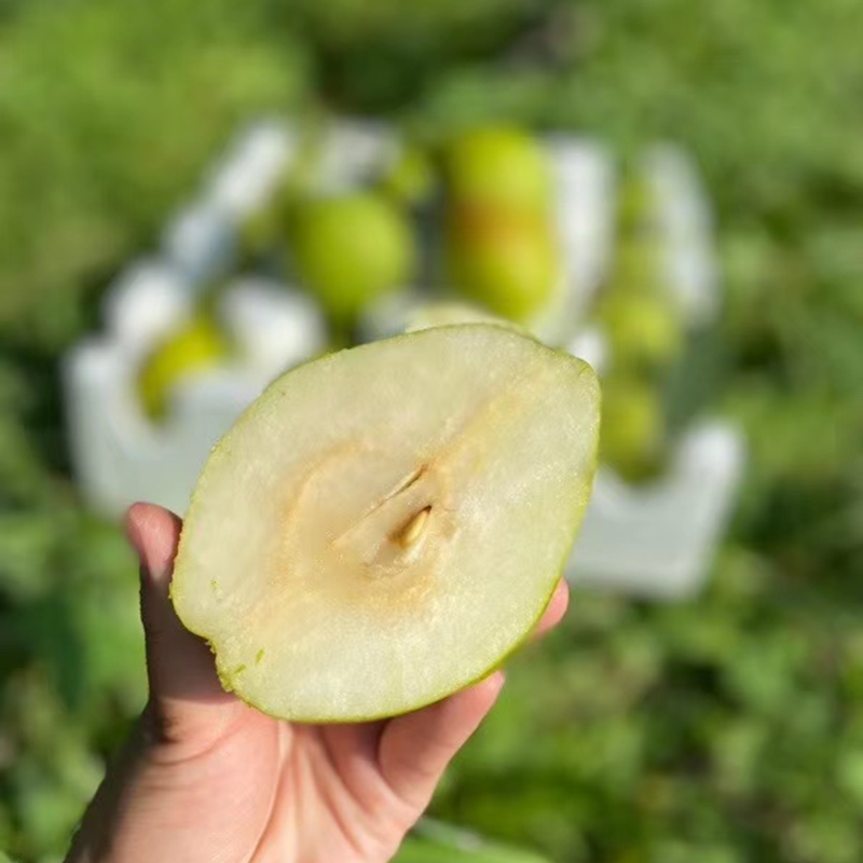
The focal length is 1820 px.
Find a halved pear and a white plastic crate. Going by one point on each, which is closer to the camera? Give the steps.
Halved pear: at (389, 521), depth ≈ 45.3 cm
White plastic crate: at (291, 331), depth ≈ 84.2 cm
Depths: 45.3 < 84.2
Answer: halved pear
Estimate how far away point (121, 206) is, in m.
1.102
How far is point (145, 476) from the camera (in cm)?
86.5
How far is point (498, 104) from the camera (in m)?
1.181
